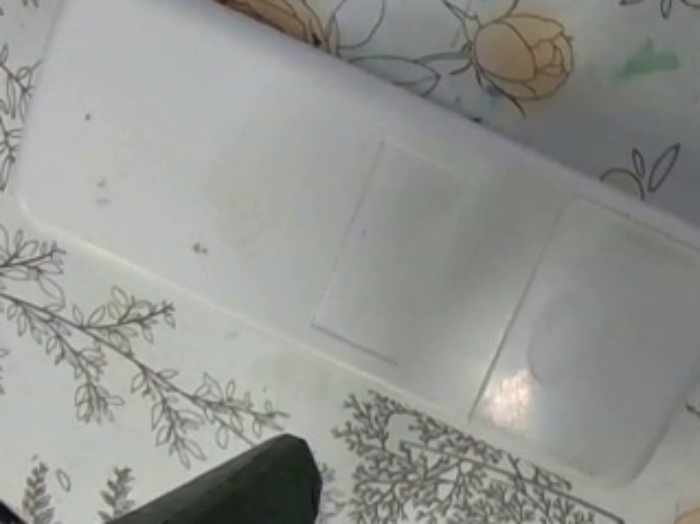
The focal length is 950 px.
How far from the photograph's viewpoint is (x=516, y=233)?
0.555ft

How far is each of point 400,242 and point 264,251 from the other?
2.6 cm

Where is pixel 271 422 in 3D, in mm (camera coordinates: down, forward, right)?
(35, 212, -16)

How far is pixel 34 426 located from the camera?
232 mm

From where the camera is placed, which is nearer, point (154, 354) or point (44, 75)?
point (44, 75)

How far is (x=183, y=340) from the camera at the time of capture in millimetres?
216

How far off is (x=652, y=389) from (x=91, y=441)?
0.416ft

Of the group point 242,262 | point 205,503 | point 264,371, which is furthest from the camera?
point 264,371

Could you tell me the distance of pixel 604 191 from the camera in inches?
6.48

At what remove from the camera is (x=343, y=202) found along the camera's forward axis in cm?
17.9

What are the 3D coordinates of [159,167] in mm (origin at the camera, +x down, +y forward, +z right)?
(-17, 189, -33)

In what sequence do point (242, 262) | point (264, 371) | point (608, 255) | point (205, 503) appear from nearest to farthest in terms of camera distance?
point (205, 503)
point (608, 255)
point (242, 262)
point (264, 371)

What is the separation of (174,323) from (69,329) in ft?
0.080

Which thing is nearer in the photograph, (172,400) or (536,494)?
(536,494)

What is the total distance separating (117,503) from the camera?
22.9cm

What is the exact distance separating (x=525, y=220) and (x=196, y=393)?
0.087m

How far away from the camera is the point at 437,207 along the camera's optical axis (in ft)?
0.569

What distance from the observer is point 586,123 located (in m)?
0.179

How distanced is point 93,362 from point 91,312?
11 mm

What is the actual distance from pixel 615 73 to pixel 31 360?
0.141 meters

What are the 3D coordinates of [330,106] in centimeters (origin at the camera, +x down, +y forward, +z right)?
(-2.7, 17.7, -0.2)

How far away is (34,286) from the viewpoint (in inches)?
8.85
